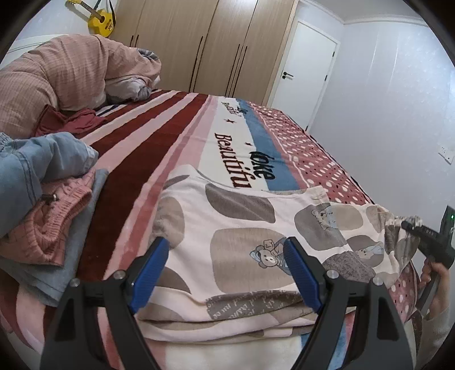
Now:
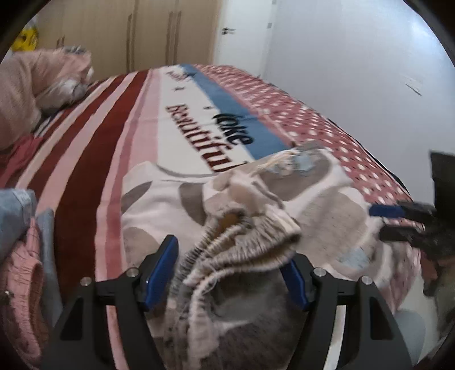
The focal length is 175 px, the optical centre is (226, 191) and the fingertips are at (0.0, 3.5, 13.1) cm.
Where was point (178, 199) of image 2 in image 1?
[204, 191]
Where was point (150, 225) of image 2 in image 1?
[181, 197]
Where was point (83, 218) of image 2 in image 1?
[130, 185]
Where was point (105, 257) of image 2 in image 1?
[137, 214]
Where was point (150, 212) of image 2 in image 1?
[183, 191]
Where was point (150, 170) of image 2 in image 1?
[191, 169]
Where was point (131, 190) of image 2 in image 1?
[174, 177]
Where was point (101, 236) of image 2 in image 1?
[141, 201]
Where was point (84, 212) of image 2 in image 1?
[132, 182]
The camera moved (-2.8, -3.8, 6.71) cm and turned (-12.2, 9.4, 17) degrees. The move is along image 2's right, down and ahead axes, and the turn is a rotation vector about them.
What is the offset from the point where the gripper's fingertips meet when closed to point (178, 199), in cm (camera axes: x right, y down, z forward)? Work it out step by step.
In image 1: (204, 191)
Lens distortion: small
Corrected for the turn = (204, 191) rotated by (12.2, -9.4, -17) degrees = (169, 164)
Disparity in y = 164 − 199 = -35 px
Pixels from centre = 164 − 191 = -27 px
Depth = (focal length × move down − pixels from centre × move ahead) ÷ disparity = (175 × (-3.8) − (-27) × 6.71) ÷ (-35) = (-665 − (-181.17)) ÷ (-35) = -483.83 ÷ (-35) = 13.8 cm
Right of the camera = (x − centre x) × depth ÷ focal length = (178 − 226) × 13.8 ÷ 175 = -3.8 cm
Down from the camera = (y − centre y) × depth ÷ focal length = (199 − 191) × 13.8 ÷ 175 = 0.6 cm
Offset = (right, down, depth) − fingertips = (-3.8, 0.6, 13.8) − (0.0, 3.5, 13.1) = (-3.8, -2.9, 0.7) cm
Would closing now pinch that exact spot? no
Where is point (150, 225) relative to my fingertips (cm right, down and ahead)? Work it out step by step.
In image 1: (181, 197)
Lens distortion: small
Corrected for the turn = (181, 197) rotated by (12.2, -9.4, -17) degrees = (147, 177)
Disparity in y = 177 − 225 = -48 px
Pixels from centre = 177 − 191 = -14 px
Depth = (focal length × move down − pixels from centre × move ahead) ÷ disparity = (175 × (-3.8) − (-14) × 6.71) ÷ (-48) = (-665 − (-93.94)) ÷ (-48) = -571.06 ÷ (-48) = 11.9 cm
Right of the camera ≈ -5.6 cm
Down from the camera ≈ 2.5 cm
Offset = (right, down, depth) − fingertips = (-5.6, 2.5, 11.9) − (0.0, 3.5, 13.1) = (-5.6, -1.0, -1.2) cm
Would closing now pinch that exact spot? no
